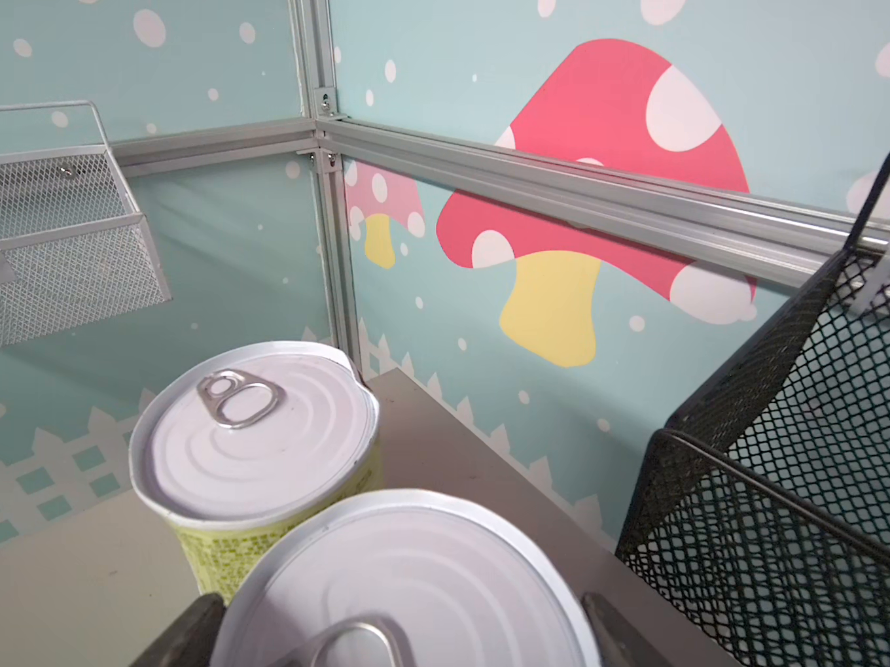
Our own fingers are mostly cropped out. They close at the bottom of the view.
Which way is the green-label can @ (252, 443) from the gripper, left or right?
left
Work out whether, in its camera frame, the gripper shifts up or down to point straight at the green-label can @ (252, 443).
up
Give the straight-line distance between the pink-label can @ (408, 645) and the tool tip. I need it in cm.
approx. 0.8 cm
Does the TCP fall short of the green-label can @ (252, 443) after 2.9 cm along its heading?
yep
